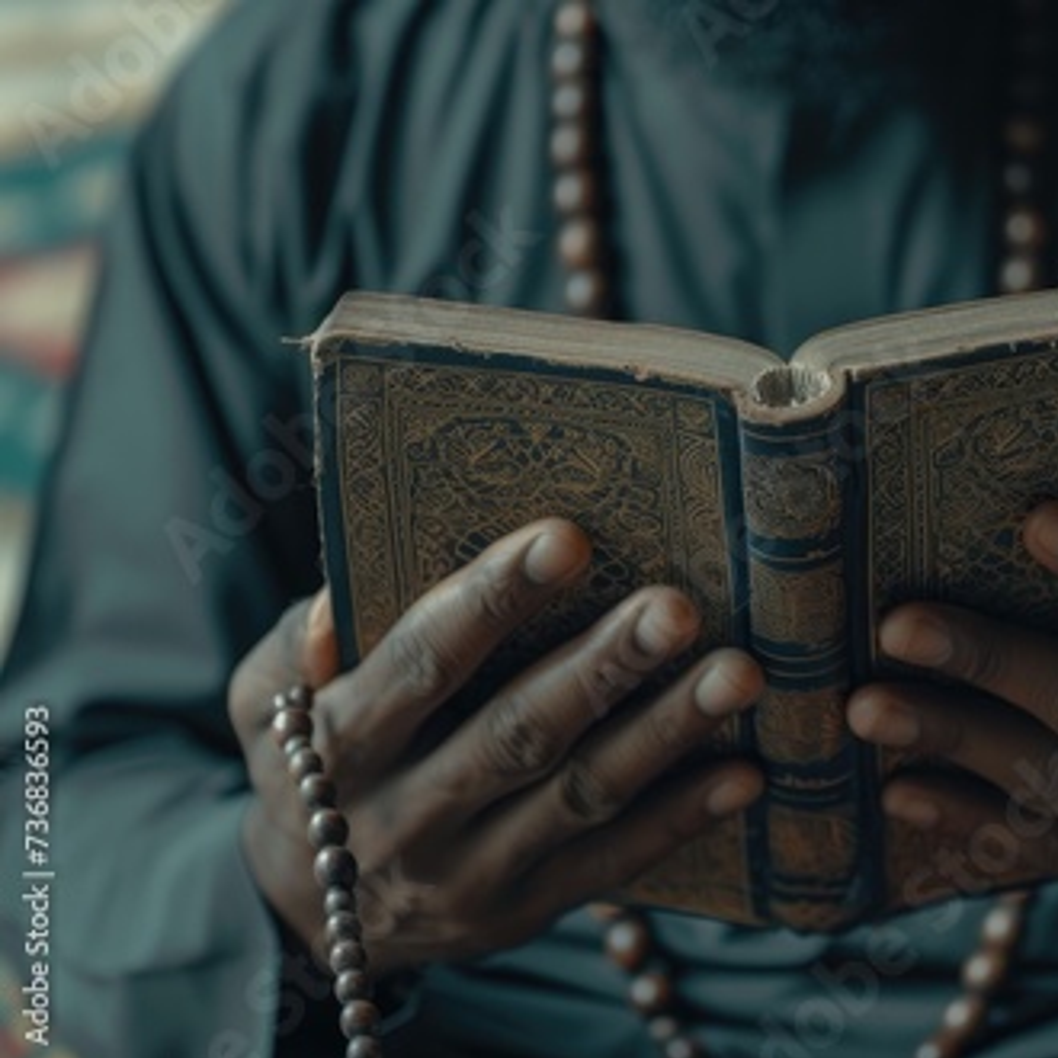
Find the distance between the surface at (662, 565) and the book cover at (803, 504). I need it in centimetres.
approximately 6.0 cm
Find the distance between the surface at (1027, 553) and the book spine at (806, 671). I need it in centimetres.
approximately 6.5 cm
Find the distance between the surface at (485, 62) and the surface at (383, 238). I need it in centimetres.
approximately 6.4 cm
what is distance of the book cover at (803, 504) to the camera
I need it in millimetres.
approximately 1097 mm
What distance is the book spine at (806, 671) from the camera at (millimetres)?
approximately 1138 mm
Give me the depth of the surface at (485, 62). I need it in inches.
approximately 53.5 in
